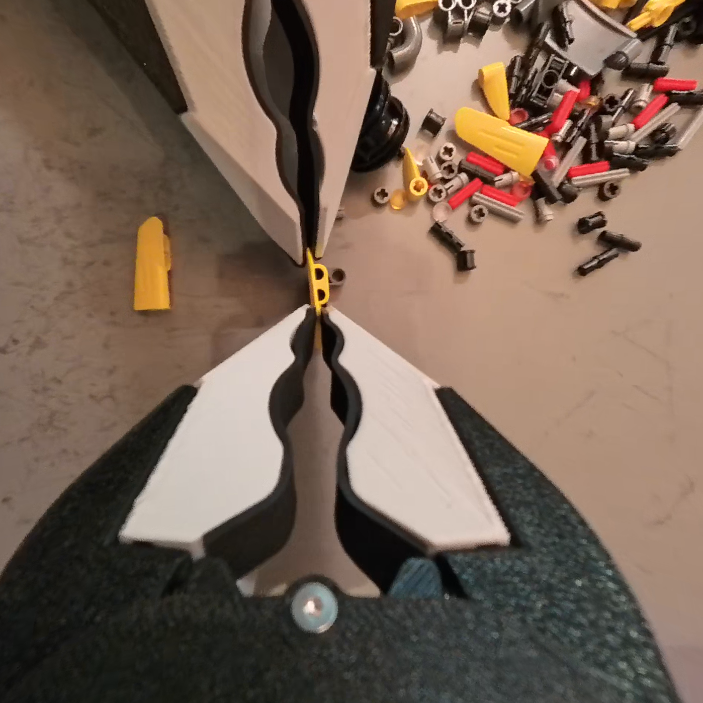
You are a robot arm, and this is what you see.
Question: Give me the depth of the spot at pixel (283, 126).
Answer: 0.173 metres.

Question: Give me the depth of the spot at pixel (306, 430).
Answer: 0.180 metres.

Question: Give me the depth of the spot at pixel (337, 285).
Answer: 0.174 metres.

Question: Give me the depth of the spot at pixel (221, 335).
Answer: 0.176 metres.

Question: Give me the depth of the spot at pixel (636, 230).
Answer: 0.185 metres.

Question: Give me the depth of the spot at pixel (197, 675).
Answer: 0.045 metres.

